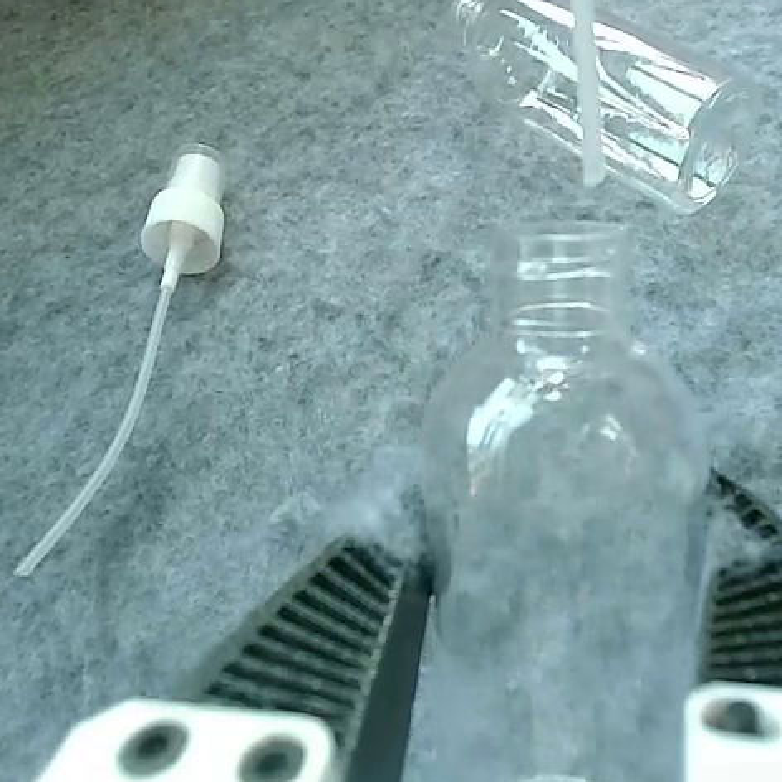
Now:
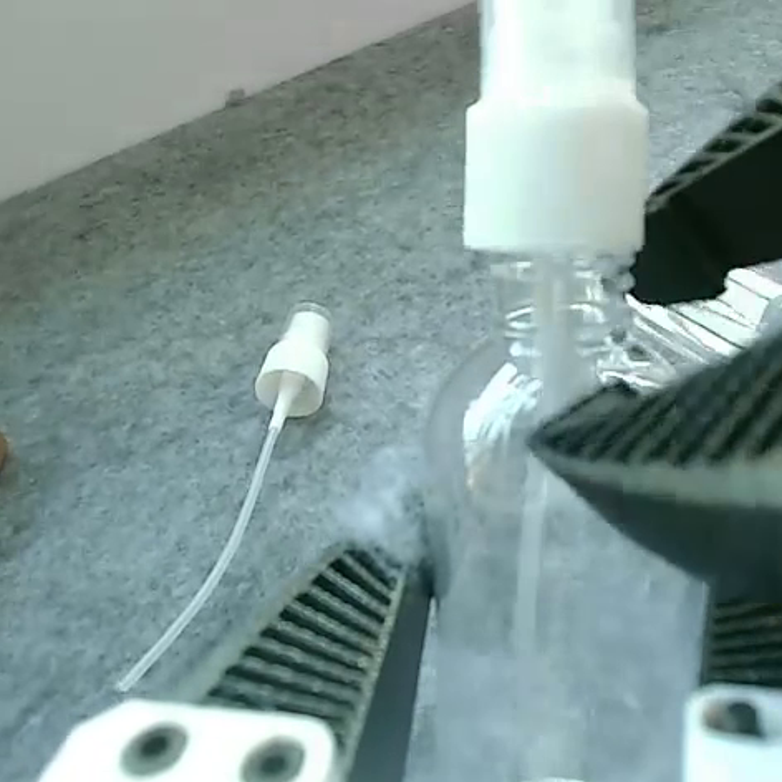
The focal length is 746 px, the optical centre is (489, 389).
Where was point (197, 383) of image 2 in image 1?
[82, 245]
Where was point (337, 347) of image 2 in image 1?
[234, 192]
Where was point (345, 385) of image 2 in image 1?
[245, 235]
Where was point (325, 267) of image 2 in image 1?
[215, 103]
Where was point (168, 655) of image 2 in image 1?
[75, 535]
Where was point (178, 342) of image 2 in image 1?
[56, 201]
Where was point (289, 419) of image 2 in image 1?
[184, 277]
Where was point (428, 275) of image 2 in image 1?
[330, 104]
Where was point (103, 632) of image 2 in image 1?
[7, 517]
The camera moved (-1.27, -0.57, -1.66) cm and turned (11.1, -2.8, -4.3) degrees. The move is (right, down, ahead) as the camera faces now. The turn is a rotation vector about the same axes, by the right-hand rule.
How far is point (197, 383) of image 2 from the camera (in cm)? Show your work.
In image 1: (82, 245)
Lens distortion: small
Without the rotation = (82, 245) rotated by (-11.1, 2.8, 4.3) degrees = (142, 366)
Disparity in x = 142 - 197 = -55 px
Pixels from centre = 142 - 489 = -347 px
Depth = (focal length * move right - pixels from centre * move ahead) / disparity = (746 * (-1.27) - (-347) * (-1.66)) / (-55) = (-947.42 - 576.02) / (-55) = -1523.44 / (-55) = 27.7 cm
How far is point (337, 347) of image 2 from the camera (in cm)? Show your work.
In image 1: (234, 192)
Lens distortion: small
Without the rotation = (234, 192) rotated by (-11.1, 2.8, 4.3) degrees = (291, 326)
Disparity in x = 291 - 337 = -46 px
Pixels from centre = 291 - 489 = -198 px
Depth = (focal length * move right - pixels from centre * move ahead) / disparity = (746 * (-1.27) - (-198) * (-1.66)) / (-46) = (-947.42 - 328.68) / (-46) = -1276.1 / (-46) = 27.7 cm
